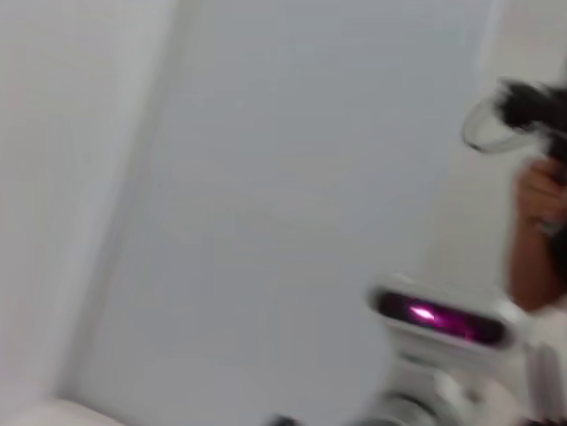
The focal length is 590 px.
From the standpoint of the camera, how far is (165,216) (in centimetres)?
75.8

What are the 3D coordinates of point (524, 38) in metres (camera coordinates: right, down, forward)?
(0.564, -0.409, 1.431)

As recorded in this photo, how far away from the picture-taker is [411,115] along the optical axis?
0.71 m

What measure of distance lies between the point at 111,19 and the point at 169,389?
1.473 ft

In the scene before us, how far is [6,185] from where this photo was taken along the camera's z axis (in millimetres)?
569

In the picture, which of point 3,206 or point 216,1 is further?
point 216,1

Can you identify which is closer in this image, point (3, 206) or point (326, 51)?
point (3, 206)

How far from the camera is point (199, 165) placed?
0.75 m

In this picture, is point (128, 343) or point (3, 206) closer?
point (3, 206)

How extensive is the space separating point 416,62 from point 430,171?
0.13 metres

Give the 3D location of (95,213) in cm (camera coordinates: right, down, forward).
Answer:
(-23.9, 0.1, 75.7)

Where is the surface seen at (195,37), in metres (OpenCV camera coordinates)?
(-0.111, -0.221, 0.755)

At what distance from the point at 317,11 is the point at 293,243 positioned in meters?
0.28

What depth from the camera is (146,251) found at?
2.493ft

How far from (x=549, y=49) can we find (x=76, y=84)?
3.866 feet

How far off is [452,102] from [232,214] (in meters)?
0.29

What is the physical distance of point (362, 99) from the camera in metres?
0.72

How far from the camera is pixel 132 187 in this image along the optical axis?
764 millimetres

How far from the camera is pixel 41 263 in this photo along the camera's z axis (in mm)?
676

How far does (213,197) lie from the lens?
29.51 inches

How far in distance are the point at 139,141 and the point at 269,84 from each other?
18.2 centimetres
